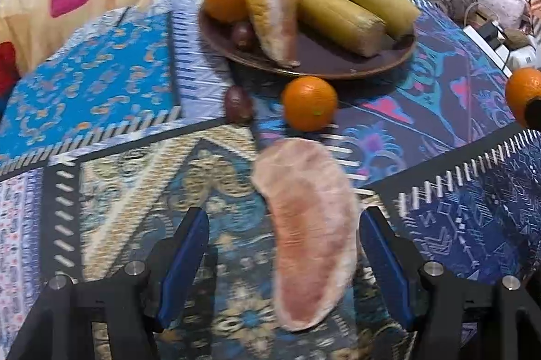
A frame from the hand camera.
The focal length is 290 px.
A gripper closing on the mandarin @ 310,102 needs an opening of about 1.3 inches.
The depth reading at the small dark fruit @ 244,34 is 7.8 inches.
